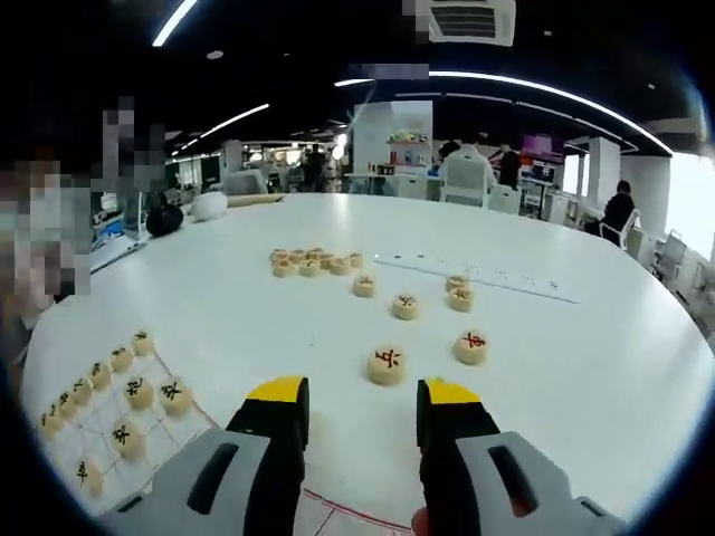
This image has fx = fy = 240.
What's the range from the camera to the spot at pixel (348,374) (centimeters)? 15.2
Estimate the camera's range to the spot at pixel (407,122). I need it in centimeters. 348.3
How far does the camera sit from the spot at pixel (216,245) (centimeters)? 42.4
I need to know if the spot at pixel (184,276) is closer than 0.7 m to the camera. Yes.
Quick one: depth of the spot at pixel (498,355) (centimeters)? 15.6
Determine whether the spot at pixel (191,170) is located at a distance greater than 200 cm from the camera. Yes.
